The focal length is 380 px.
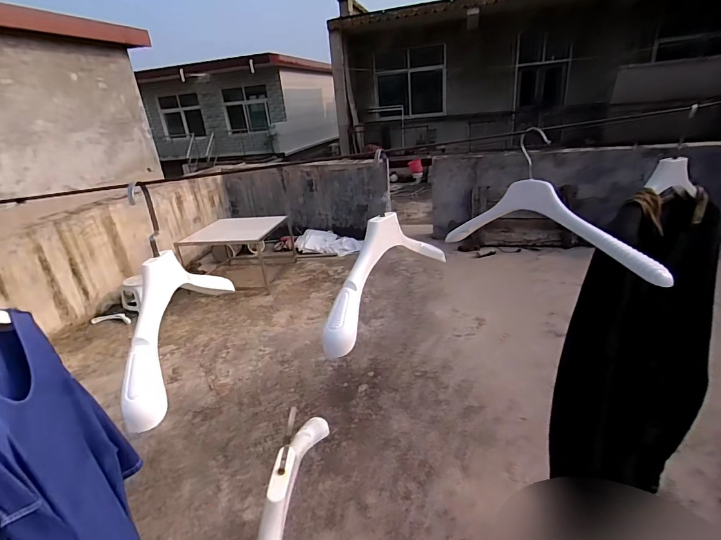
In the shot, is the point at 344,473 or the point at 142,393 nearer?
the point at 142,393

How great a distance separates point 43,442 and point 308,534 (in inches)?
51.91

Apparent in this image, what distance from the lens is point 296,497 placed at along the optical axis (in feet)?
5.537

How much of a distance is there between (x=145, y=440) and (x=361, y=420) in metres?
1.160

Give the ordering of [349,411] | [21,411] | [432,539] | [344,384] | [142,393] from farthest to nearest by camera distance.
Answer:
[344,384] > [349,411] > [432,539] > [21,411] > [142,393]

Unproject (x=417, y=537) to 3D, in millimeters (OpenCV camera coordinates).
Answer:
(227, 1071, 1528)

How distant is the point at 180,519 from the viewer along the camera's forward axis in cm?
164.3

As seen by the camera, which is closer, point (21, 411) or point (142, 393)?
point (142, 393)

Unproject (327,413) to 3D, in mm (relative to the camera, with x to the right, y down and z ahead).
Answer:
(-186, 798, 2126)

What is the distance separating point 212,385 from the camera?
2.425 metres

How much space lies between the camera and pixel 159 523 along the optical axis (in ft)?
5.362

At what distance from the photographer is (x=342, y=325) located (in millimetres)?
463

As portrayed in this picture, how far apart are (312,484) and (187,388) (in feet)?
3.684

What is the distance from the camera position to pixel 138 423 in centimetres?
38.2

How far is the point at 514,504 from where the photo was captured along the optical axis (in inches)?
66.98

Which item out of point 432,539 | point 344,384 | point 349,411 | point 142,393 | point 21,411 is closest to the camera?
point 142,393

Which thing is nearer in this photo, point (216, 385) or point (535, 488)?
point (535, 488)

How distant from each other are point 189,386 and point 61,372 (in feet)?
6.205

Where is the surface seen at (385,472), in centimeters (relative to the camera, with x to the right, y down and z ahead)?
(11.5, 93.3, 175.6)

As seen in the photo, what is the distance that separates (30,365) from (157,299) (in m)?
0.311

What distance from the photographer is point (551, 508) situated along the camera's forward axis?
170.6 centimetres

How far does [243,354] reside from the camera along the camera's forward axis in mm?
2772

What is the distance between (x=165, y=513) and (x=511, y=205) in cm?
191.4
